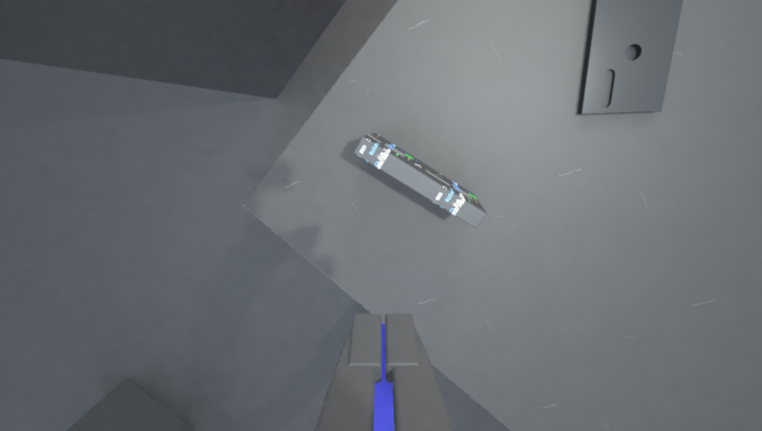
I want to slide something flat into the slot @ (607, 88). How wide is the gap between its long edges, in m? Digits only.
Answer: 0.01
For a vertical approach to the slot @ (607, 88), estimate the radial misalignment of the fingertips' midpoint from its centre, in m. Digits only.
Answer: 0.23
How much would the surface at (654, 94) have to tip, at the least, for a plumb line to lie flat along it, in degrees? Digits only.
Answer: 90
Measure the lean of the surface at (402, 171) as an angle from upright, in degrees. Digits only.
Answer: 90
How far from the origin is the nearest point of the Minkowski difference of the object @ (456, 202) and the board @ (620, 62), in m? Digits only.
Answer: 0.14
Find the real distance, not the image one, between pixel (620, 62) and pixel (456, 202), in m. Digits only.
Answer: 0.23
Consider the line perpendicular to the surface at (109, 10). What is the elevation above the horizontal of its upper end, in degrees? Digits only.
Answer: 0
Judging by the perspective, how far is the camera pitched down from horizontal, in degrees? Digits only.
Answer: 72
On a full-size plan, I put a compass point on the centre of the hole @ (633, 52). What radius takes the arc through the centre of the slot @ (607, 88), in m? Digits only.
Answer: 0.04
